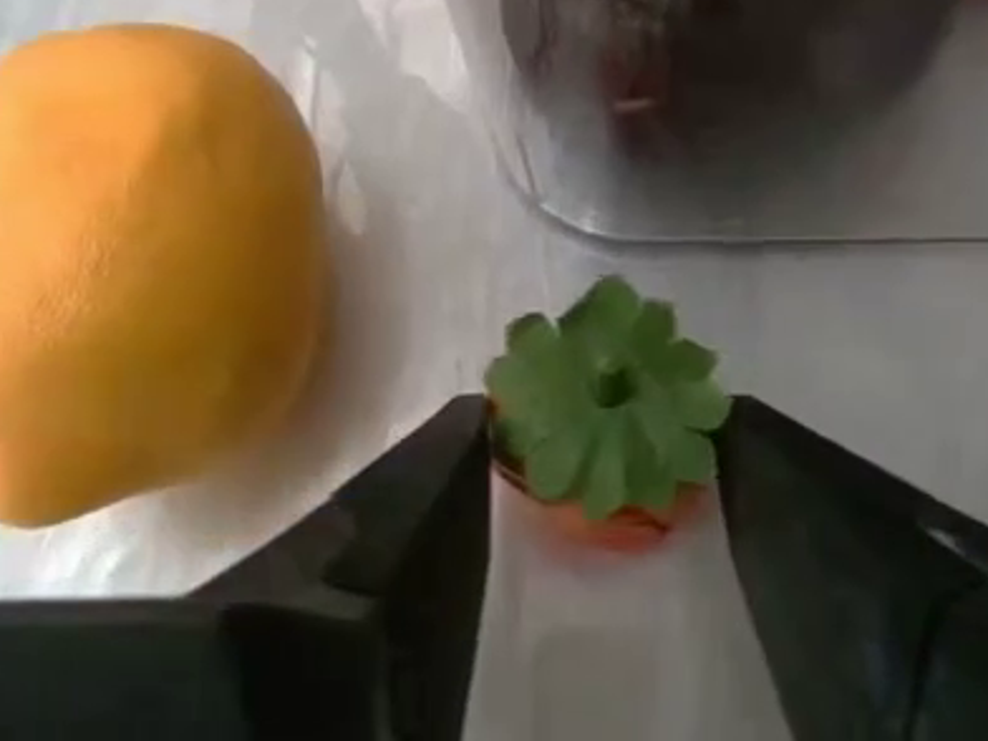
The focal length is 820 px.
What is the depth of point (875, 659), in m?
0.066
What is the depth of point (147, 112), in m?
0.097
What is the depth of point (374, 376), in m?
0.129
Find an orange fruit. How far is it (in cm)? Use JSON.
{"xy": [104, 283], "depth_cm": 8.7}
